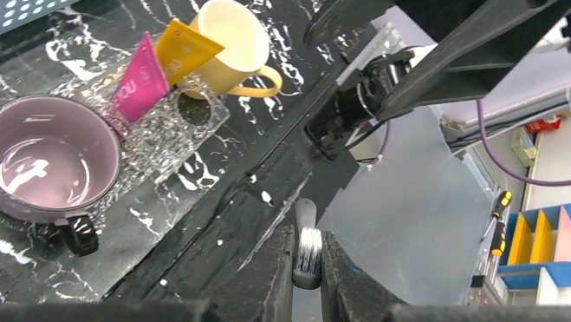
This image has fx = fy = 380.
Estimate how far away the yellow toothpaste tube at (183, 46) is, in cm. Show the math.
True size ≈ 4.5 cm
Edges: (168, 24), (198, 67)
Size in the image = √((198 - 168)² + (67 - 24)²) = 52 px
Depth = focal length · true size / size in the image = 380 · 4.5 / 52 = 32.9 cm
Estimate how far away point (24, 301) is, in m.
0.312
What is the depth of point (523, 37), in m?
0.183
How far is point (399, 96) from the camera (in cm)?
17.3
